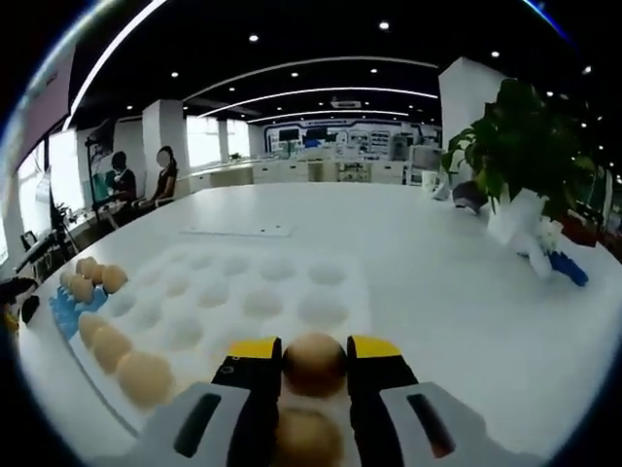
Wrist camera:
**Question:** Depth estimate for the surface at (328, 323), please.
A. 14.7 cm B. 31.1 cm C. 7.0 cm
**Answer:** A. 14.7 cm

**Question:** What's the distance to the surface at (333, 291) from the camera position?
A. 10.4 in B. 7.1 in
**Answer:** B. 7.1 in

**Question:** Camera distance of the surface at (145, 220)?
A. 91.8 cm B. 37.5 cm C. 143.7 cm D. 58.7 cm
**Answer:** D. 58.7 cm

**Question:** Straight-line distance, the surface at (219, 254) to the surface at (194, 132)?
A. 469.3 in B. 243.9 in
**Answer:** B. 243.9 in

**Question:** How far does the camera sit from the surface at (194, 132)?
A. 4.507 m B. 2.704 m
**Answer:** A. 4.507 m

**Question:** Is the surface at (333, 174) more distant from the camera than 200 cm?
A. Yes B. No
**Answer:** A. Yes

